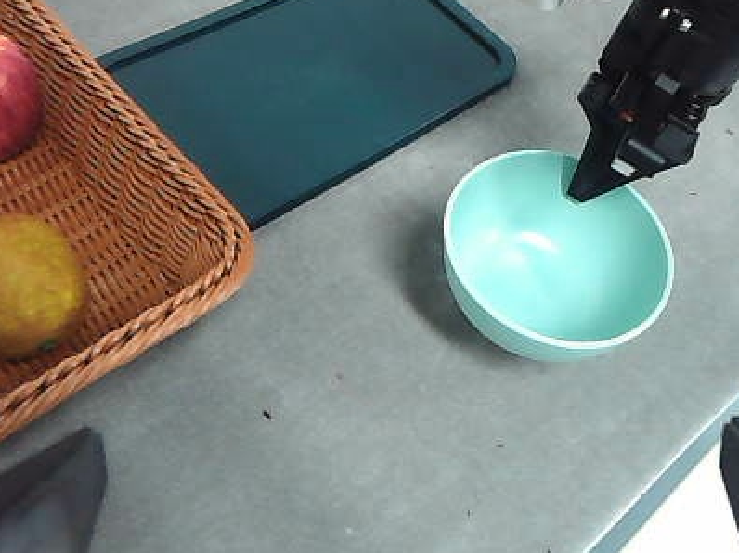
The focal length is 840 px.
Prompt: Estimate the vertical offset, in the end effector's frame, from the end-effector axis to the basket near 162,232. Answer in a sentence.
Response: The gripper's vertical error to the basket near 162,232, expressed in its own frame, is 0.08 metres down.

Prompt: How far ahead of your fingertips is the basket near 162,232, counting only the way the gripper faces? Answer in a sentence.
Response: The remaining forward travel before the fingers are even with the basket near 162,232 is 0.32 metres.

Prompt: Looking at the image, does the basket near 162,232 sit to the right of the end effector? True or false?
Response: False.

